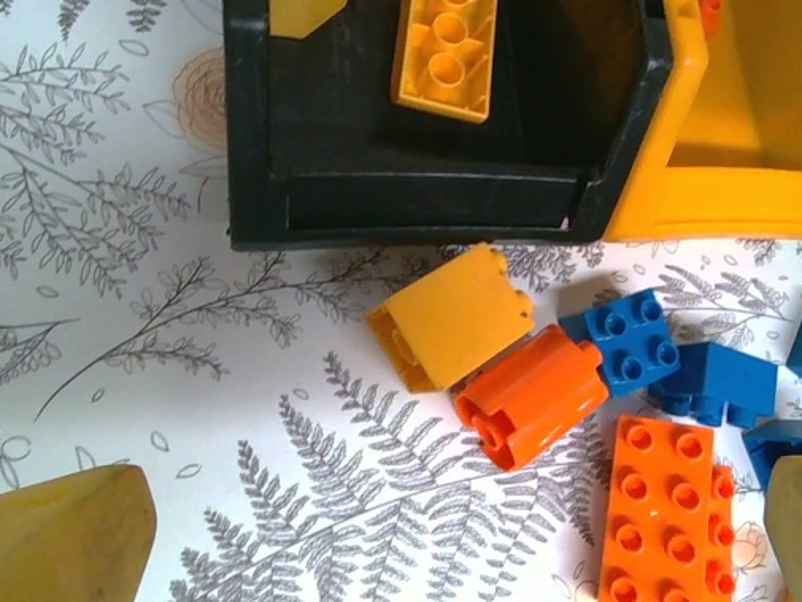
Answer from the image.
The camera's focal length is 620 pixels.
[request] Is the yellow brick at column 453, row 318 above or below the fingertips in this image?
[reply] above
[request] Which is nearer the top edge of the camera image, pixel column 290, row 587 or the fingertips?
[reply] the fingertips
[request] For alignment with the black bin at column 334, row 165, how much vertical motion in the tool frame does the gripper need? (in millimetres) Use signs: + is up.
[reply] +21
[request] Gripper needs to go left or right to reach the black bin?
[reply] left
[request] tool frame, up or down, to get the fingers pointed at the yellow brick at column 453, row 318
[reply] down
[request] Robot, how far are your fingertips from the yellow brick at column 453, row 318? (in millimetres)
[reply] 94
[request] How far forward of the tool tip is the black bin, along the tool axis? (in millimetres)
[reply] 96
